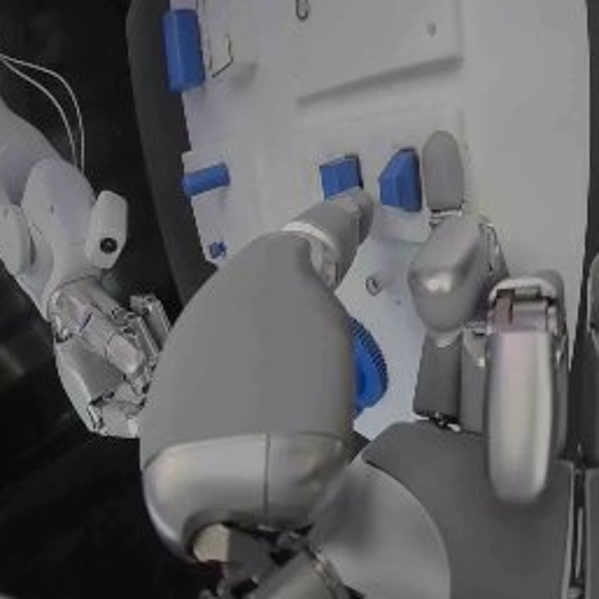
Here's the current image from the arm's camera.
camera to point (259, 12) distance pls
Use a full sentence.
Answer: Along the camera's viewing axis, point (259, 12) is 0.184 m out.
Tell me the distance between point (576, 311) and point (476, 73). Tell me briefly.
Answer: Straight-line distance, point (576, 311) to point (476, 73): 0.091 m.
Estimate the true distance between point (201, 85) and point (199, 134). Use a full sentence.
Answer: The 3D distance between point (201, 85) and point (199, 134) comes to 0.045 m.
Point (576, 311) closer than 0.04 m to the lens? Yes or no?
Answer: No
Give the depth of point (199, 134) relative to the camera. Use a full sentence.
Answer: Along the camera's viewing axis, point (199, 134) is 0.314 m out.
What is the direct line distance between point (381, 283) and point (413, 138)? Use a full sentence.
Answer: The 3D distance between point (381, 283) and point (413, 138) comes to 0.064 m.
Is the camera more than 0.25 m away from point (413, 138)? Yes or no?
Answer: No
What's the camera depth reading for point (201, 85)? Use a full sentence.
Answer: The distance between the lens and point (201, 85) is 0.277 m.
